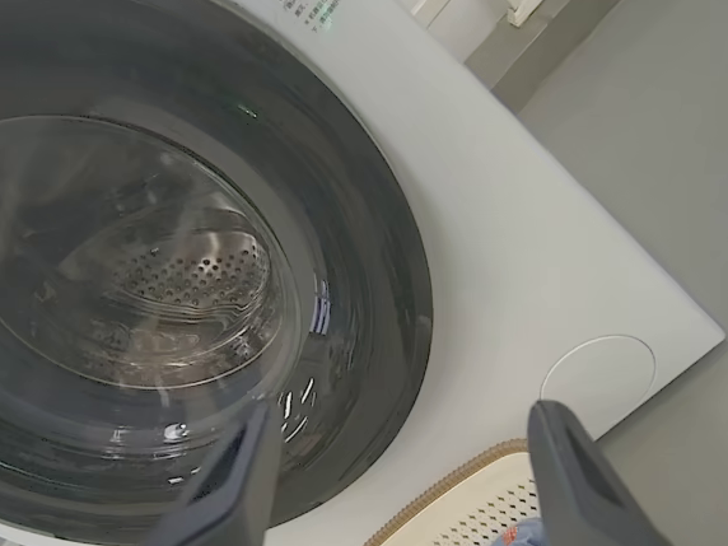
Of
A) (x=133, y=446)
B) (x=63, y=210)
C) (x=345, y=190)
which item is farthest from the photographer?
(x=133, y=446)

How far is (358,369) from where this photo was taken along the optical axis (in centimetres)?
46.0

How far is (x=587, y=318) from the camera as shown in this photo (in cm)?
50.5

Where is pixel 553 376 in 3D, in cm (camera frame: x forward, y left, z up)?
(53.2, -16.1, -8.8)

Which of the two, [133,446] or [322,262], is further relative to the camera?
[133,446]

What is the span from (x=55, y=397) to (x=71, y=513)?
9.9cm

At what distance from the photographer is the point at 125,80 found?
14.43 inches

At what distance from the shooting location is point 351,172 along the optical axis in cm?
37.6

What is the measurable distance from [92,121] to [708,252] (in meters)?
0.575

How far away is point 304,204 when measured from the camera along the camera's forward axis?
1.313 ft

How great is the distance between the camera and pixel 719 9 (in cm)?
87.1

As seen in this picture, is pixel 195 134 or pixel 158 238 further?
pixel 158 238

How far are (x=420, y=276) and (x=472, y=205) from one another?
0.229 feet

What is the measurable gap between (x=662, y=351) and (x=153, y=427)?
1.455 ft

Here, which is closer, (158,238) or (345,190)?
(345,190)

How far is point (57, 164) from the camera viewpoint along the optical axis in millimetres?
433

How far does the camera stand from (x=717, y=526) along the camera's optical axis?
470 mm

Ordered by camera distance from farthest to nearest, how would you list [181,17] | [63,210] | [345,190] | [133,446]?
[133,446]
[63,210]
[345,190]
[181,17]

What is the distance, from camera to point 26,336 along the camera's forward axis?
0.513 m

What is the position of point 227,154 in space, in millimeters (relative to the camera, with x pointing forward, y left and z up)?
(395, 84, 72)

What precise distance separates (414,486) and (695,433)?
254 millimetres

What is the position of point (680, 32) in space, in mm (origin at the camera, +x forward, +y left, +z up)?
(912, -455, 347)

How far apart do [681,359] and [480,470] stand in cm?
20.1
